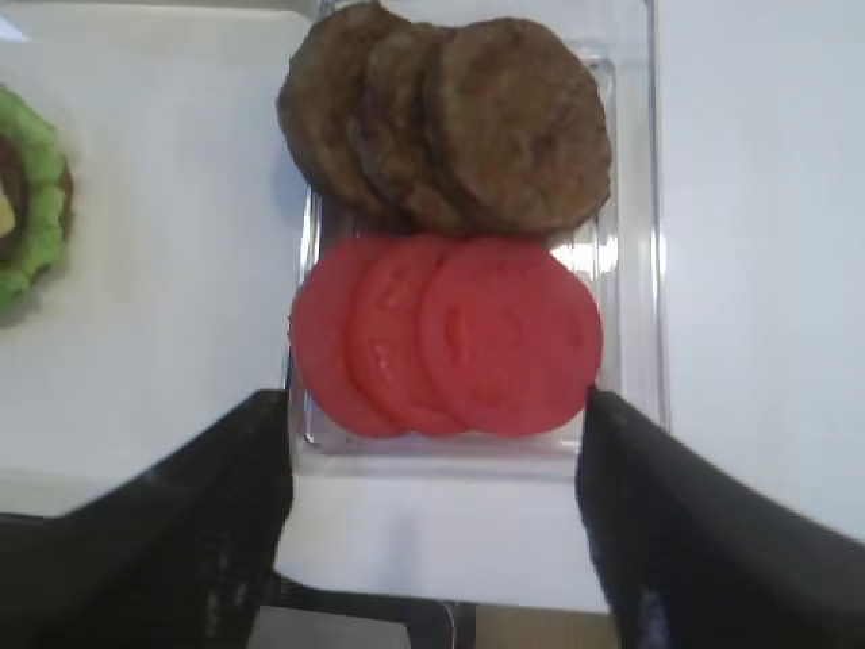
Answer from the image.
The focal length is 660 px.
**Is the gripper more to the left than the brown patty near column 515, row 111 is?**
Yes.

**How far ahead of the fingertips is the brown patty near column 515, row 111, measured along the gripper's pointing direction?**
About 16.6 cm.

